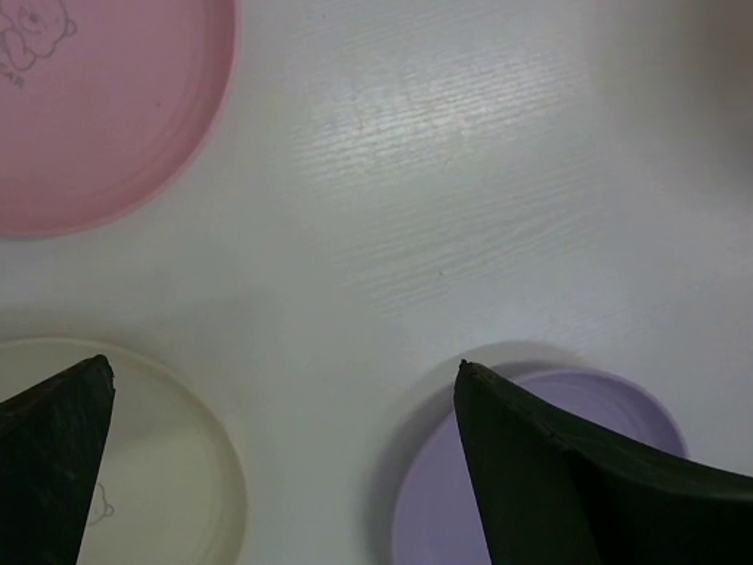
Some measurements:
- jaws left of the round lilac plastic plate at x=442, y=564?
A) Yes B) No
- A
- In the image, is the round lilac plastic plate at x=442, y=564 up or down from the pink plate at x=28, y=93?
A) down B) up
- A
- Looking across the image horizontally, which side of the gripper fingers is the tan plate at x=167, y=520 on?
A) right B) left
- B
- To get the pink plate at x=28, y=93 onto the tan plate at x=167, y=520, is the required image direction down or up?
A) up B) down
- B
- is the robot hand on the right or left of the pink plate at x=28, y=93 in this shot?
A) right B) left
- A
